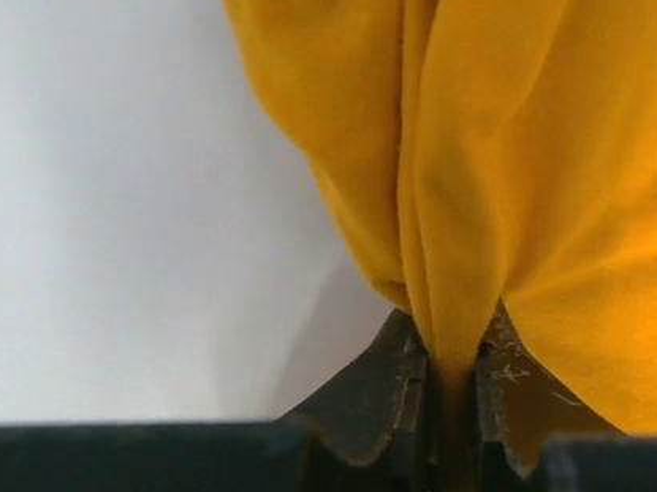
Quick one: depth of the surface at (489, 151) in metres? Leave out the unit. -> 0.122
Is the surface at (173, 484) farther from the camera than the surface at (518, 67)? (Y/N) -> N.
Any idea how far the surface at (653, 298) is from the surface at (624, 407) in metres? Leave out the unit. -> 0.028
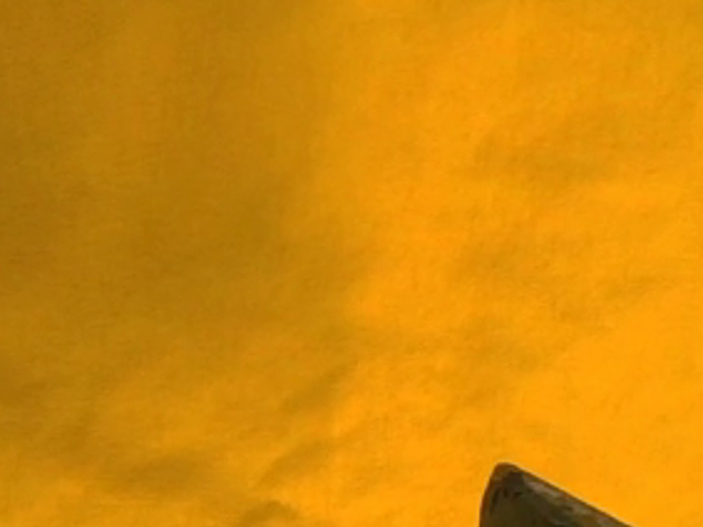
Quick one: depth of the surface at (522, 374) in metres? Leave out the unit. -> 0.208
Is the surface at (90, 394) farther from the camera than the surface at (612, 150)? (Y/N) -> N.
Any idea how far the surface at (522, 374) is from the surface at (517, 207) in metres? Leave out the unit. -> 0.032
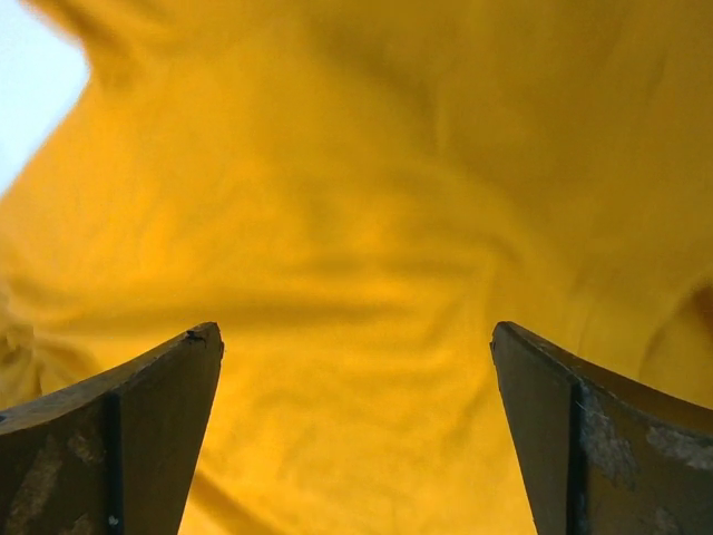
Quick one: depth of the surface at (235, 158) in metres? Leave out the unit. -> 0.214
Any idea how far the surface at (392, 304) is from the surface at (235, 158) in metres? Leave out the unit. -> 0.095
